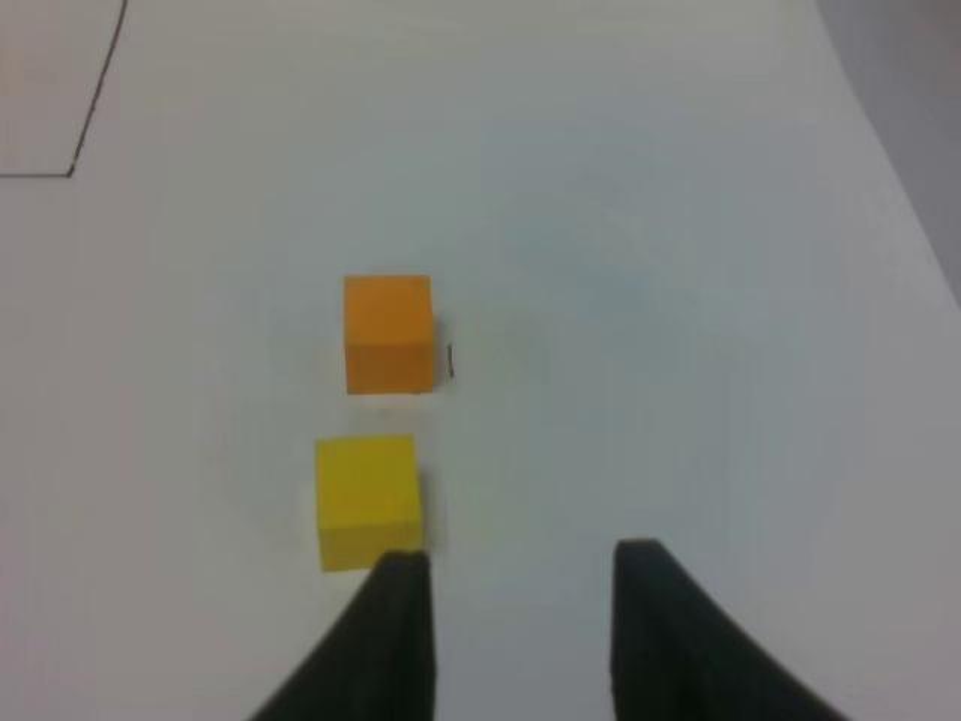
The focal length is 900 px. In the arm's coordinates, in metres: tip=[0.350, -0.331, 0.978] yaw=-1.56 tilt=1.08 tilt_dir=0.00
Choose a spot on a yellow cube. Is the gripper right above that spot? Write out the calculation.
Yellow cube: pixel (368, 491)
Spot straight below the gripper: below the picture
Offset right in the picture ≈ -0.042 m
Offset up in the picture ≈ 0.132 m
Picture right, in the arm's axes = (cos(yaw), sin(yaw)) = (cos(-1.56), sin(-1.56)) = (0.011, -1.000)
Picture up, in the arm's axes = (-sin(yaw), cos(yaw)) = (1.000, 0.011)
Move = offset right × picture right + offset up × picture up = -0.042 × (0.011, -1.000) + 0.132 × (1.000, 0.011) = (0.132, 0.043) m
New position = tip + move = (0.350, -0.331) + (0.132, 0.043) = (0.482, -0.288) m
Length of the move = √(0.132² + 0.043²) = 0.139 m
Lined up (within 0.02 m)? 0.139 ≥ 0.02, so no
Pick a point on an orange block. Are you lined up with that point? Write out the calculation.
Orange block: pixel (388, 314)
Spot straight below the gripper: below the picture
Offset right in the picture ≈ -0.040 m
Offset up in the picture ≈ 0.219 m
Picture right, in the arm's axes = (cos(yaw), sin(yaw)) = (cos(-1.56), sin(-1.56)) = (0.011, -1.000)
Picture up, in the arm's axes = (-sin(yaw), cos(yaw)) = (1.000, 0.011)
Move = offset right × picture right + offset up × picture up = -0.040 × (0.011, -1.000) + 0.219 × (1.000, 0.011) = (0.219, 0.042) m
New position = tip + move = (0.350, -0.331) + (0.219, 0.042) = (0.569, -0.289) m
Length of the move = √(0.219² + 0.042²) = 0.223 m
Lined up (within 0.02 m)? 0.223 ≥ 0.02, so no
